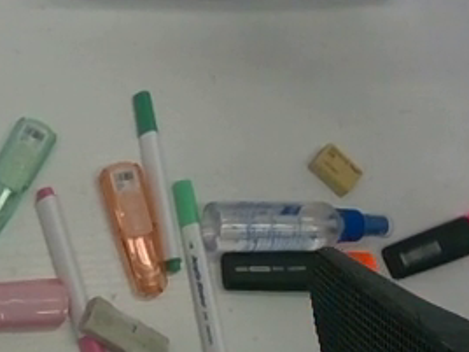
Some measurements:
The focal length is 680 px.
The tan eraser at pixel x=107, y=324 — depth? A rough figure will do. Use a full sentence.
The range from the camera to the tan eraser at pixel x=107, y=324 is 38 centimetres.
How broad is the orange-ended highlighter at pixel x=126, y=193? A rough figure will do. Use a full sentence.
To fit around the orange-ended highlighter at pixel x=126, y=193, the fingers should spread 3 centimetres.
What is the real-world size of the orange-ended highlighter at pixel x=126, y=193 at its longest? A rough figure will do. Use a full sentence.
The true length of the orange-ended highlighter at pixel x=126, y=193, not its pixel size, is 9 centimetres.
